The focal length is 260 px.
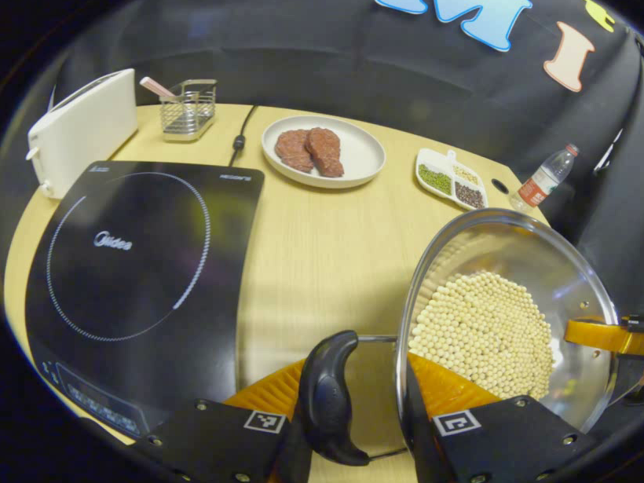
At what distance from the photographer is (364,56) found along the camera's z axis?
43.2 centimetres

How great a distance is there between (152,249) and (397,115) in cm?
64.8

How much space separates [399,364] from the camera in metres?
0.104

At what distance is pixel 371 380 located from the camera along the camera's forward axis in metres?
0.214

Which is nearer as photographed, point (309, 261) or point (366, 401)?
point (366, 401)

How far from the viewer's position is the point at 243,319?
236 mm

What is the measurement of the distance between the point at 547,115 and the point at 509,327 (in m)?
0.826

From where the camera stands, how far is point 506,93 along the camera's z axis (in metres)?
0.450

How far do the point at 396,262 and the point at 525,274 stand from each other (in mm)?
170

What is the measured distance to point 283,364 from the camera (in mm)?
216

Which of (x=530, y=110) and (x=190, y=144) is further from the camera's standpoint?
(x=530, y=110)

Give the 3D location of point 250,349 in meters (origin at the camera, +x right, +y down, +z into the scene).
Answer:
(-0.073, 0.119, 0.218)

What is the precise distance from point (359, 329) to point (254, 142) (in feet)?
1.298

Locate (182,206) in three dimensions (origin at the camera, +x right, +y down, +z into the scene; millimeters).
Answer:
(-154, -41, 241)

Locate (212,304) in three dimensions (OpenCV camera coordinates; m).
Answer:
(-0.093, 0.059, 0.190)

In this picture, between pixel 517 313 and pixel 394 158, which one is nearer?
pixel 517 313

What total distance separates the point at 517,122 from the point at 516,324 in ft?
2.418

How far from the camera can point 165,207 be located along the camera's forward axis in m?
0.235

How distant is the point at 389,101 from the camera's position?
1.771 feet

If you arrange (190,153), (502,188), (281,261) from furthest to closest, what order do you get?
(502,188) > (190,153) > (281,261)

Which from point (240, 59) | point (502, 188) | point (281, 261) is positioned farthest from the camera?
point (502, 188)

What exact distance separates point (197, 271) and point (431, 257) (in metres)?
0.192

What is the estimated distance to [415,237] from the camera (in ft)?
1.157
